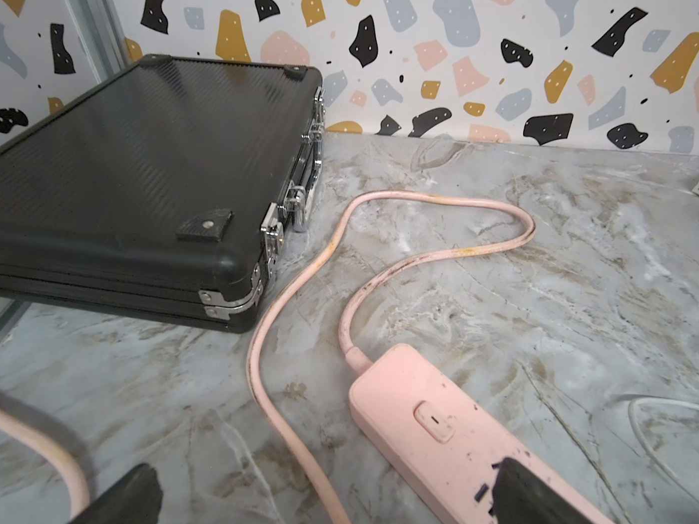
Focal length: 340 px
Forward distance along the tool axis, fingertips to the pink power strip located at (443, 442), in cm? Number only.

4.0

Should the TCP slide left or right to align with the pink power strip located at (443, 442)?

right

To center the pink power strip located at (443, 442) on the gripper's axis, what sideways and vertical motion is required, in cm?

right: 5.1 and down: 3.5

